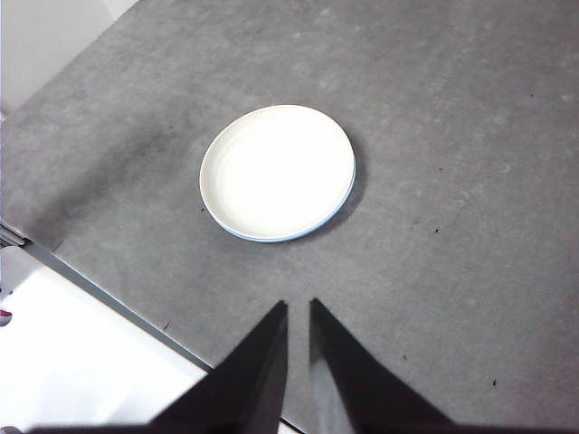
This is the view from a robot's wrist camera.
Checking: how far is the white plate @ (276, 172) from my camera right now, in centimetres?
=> ~54.6 cm
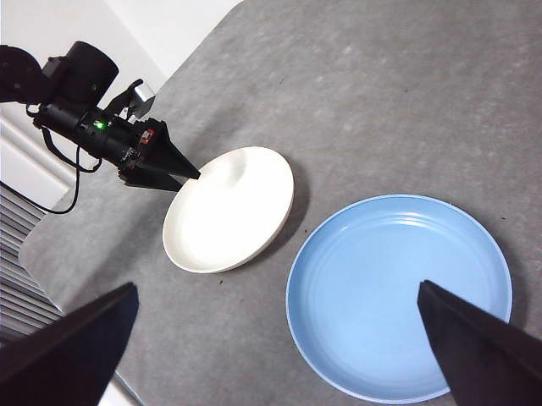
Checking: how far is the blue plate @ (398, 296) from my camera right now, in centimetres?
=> ~35.9 cm
